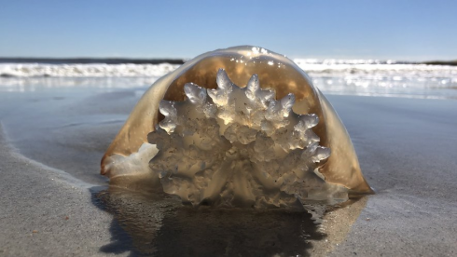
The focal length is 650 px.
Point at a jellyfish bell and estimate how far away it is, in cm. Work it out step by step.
Pixel: (235, 135)
Edges: (121, 129), (351, 142)
Size in pixels = √((351 - 121)² + (142 - 129)²) = 230 px
Physical size ≈ 16.5 cm
Distance = focal length · physical size / size in pixels = 650 · 16.5 / 230 = 46.6 cm
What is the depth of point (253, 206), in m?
0.495
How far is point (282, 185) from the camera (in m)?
0.466
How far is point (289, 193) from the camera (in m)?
0.469
